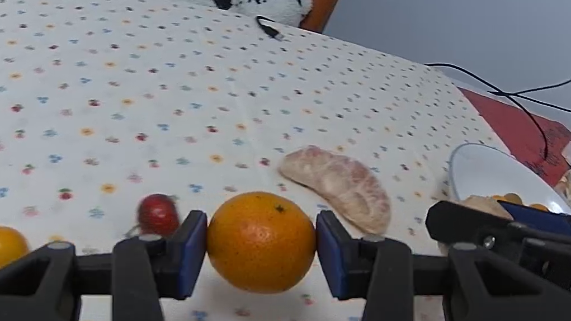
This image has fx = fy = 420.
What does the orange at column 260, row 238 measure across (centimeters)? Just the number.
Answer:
3.8
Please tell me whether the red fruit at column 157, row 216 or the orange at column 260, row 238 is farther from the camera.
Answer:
red fruit
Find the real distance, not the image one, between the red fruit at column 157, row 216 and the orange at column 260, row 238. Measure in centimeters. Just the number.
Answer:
8.6
